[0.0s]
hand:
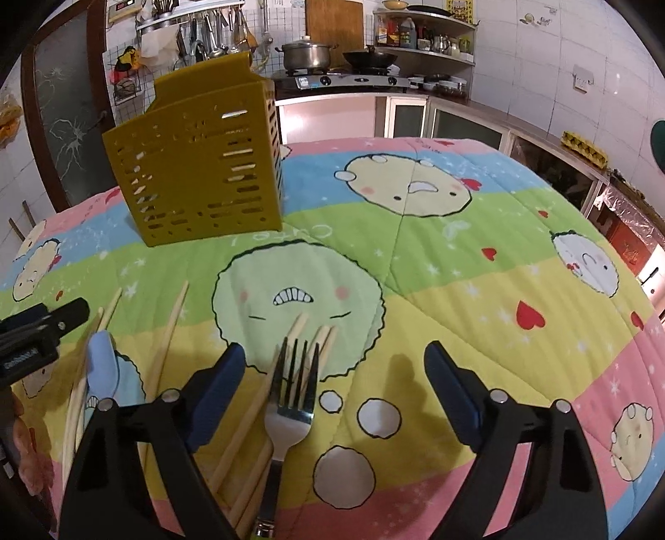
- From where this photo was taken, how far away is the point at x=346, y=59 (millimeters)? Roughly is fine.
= 1115
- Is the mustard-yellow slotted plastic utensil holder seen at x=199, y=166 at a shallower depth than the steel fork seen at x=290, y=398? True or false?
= False
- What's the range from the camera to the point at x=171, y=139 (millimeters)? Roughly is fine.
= 151
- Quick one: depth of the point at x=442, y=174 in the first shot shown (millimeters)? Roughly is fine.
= 283
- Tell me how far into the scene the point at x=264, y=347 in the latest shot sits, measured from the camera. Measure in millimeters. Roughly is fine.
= 142
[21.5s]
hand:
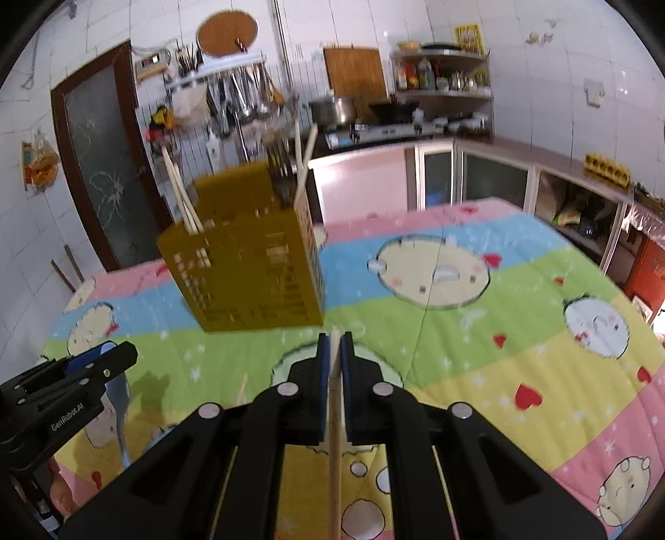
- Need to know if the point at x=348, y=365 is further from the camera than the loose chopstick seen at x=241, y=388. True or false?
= False
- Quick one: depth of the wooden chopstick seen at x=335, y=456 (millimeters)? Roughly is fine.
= 95
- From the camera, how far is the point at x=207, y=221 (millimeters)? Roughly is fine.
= 280
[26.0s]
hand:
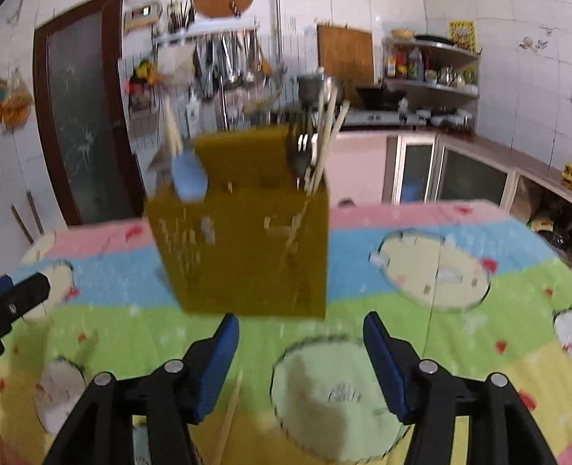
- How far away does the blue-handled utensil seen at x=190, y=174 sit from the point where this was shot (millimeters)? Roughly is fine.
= 240
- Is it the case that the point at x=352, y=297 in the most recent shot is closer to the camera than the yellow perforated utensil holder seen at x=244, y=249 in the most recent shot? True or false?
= False
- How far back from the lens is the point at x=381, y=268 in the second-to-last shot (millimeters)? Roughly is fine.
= 322
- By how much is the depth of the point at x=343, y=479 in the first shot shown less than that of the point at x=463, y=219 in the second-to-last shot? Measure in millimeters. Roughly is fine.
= 296
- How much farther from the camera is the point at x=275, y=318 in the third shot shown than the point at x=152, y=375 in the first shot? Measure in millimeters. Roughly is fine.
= 119
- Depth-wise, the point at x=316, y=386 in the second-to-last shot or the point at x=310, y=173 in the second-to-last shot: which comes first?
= point at x=316, y=386 in the second-to-last shot
